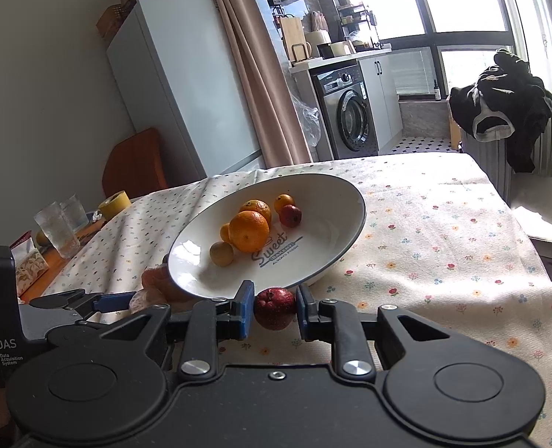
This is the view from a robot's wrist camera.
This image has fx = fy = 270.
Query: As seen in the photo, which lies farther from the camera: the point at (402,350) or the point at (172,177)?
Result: The point at (172,177).
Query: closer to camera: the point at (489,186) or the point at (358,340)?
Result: The point at (358,340).
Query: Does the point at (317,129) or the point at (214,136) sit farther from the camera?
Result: The point at (317,129).
